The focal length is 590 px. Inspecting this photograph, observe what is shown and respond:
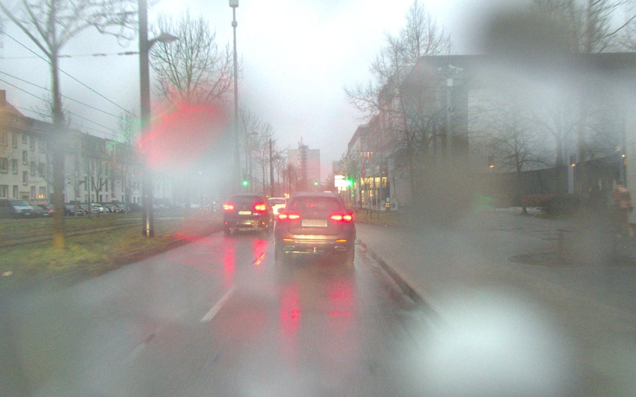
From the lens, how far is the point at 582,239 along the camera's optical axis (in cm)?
1257

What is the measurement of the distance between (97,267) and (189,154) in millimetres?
14805

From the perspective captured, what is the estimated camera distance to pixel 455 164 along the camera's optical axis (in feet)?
92.2

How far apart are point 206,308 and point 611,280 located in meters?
6.61

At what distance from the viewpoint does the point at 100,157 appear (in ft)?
258

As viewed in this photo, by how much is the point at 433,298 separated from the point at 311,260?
14.1ft

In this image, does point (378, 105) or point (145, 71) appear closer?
point (145, 71)

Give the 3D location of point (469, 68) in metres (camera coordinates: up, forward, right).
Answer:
(6.62, 31.21, 8.11)

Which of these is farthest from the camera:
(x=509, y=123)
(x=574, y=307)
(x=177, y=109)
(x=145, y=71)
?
(x=509, y=123)

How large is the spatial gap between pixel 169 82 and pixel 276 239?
15563mm

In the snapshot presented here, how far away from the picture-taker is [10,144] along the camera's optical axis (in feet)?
239

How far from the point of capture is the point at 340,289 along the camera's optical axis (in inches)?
495

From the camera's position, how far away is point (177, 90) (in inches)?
1028

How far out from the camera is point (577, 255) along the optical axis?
12.7 meters

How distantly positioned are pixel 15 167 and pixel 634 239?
74.4 meters

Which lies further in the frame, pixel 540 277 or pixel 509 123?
pixel 509 123

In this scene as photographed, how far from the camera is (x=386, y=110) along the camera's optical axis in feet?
120

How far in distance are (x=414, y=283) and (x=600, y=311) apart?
138 inches

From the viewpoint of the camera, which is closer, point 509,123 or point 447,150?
point 447,150

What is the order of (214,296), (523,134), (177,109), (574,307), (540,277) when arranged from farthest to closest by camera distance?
1. (523,134)
2. (177,109)
3. (540,277)
4. (214,296)
5. (574,307)

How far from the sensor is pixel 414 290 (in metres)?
9.52

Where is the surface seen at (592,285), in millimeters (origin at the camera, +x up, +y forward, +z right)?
(-1314, 9190, 4327)

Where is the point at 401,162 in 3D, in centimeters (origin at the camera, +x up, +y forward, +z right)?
(185, 3208, 456)
